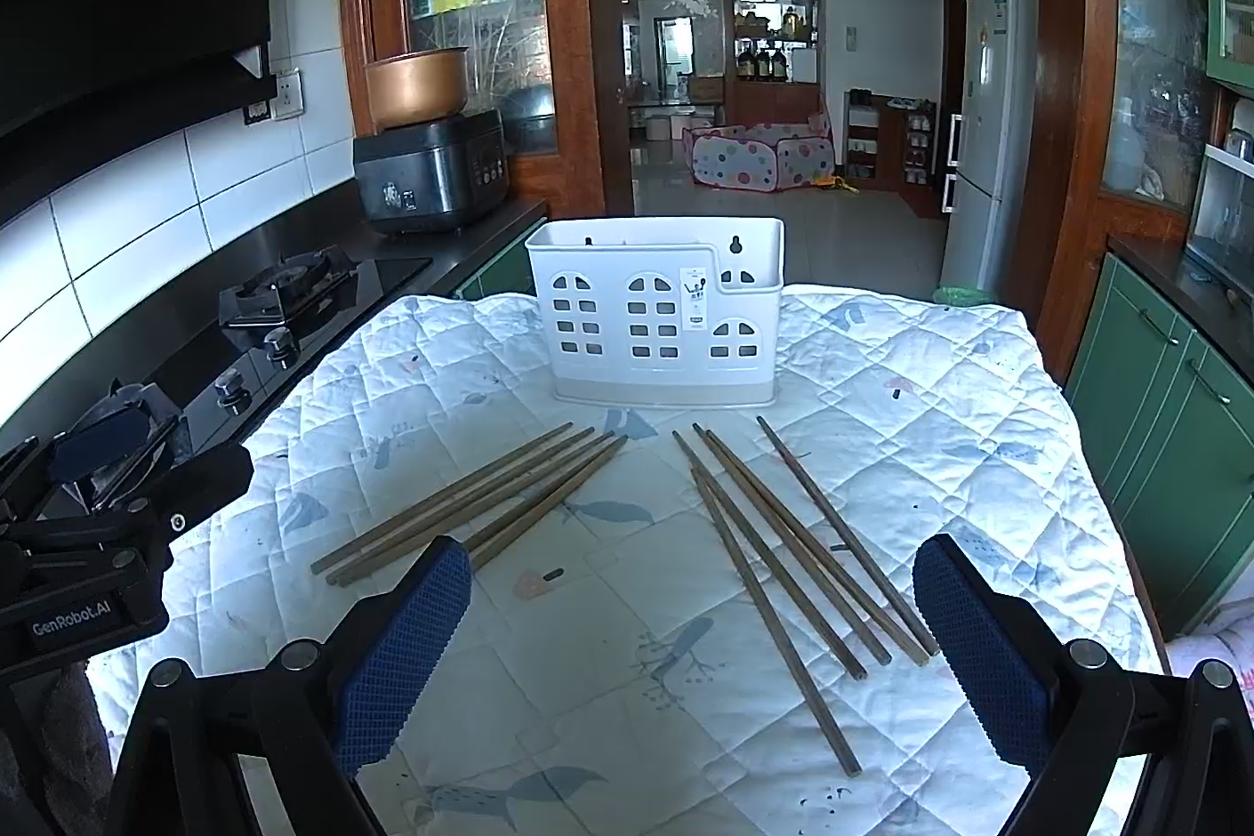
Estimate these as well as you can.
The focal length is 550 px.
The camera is 0.27 m above the table.
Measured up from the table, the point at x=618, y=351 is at 0.05 m.
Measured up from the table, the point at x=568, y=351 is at 0.05 m.
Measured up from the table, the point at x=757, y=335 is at 0.06 m.
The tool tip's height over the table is 0.17 m.
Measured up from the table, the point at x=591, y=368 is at 0.03 m.
